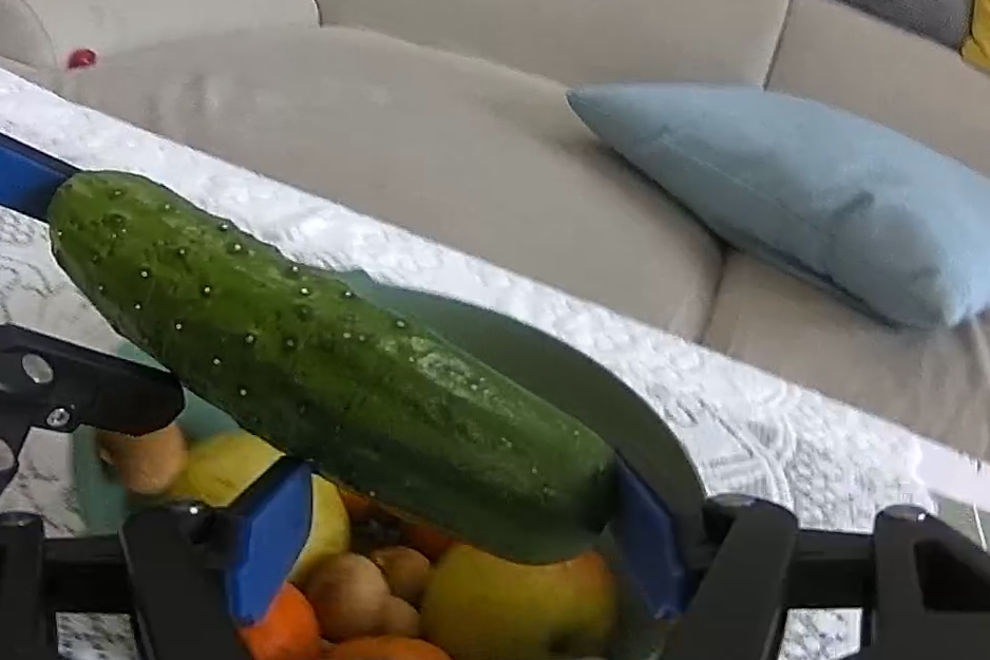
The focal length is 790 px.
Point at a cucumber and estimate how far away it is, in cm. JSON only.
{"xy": [351, 387], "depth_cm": 13.2}
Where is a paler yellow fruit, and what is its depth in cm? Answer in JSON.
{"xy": [222, 463], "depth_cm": 23.3}
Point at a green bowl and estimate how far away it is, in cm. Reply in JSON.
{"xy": [551, 368], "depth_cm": 30.3}
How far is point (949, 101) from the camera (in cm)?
102.6
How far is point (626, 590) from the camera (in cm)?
23.7
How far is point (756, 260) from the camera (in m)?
0.694
